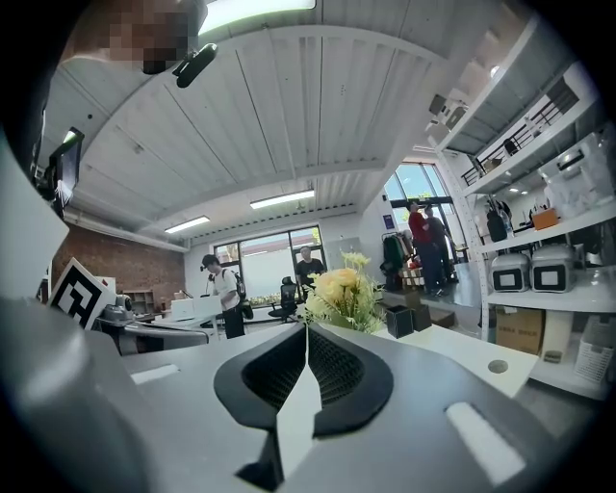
Q: How far is pixel column 199, row 240 from where the picture was taken (metres)? Format: JSON
A: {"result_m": 4.05}
Q: Distance of pixel column 376, row 246 from camera < 6.1 meters? Format: JSON
A: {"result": true}
Q: Is distance camera to pixel column 403, row 240 smaller than 2 meters? Format: JSON
A: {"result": false}
Q: i need the depth for pixel column 399, row 239
[metres] Format: JSON
A: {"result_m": 3.37}
Q: Of pixel column 428, row 187 and pixel column 391, row 174, which has the smaller depth? Format: JSON
A: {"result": "pixel column 391, row 174"}
Q: how far away is pixel column 289, row 198 from the camera in this shot
[metres] Format: JSON
A: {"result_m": 2.50}
